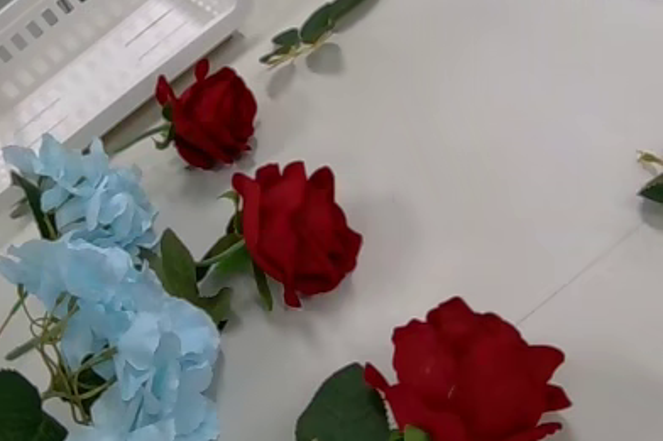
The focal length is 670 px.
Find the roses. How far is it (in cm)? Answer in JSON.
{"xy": [476, 389], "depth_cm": 26.1}
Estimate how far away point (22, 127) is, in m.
0.818
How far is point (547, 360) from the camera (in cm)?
26.6
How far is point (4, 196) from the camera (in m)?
0.659
